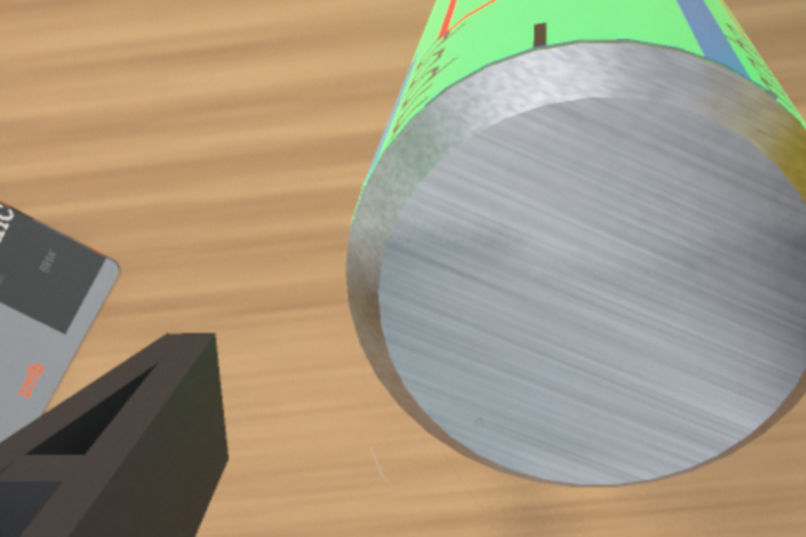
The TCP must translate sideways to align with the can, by 0.6 centimeters right.
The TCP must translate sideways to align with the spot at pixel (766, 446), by 6.4 centimeters right.
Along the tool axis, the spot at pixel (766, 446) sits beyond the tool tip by 13.9 centimeters.
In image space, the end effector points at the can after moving up.
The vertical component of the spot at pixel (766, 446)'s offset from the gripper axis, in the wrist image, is 10.3 centimeters down.
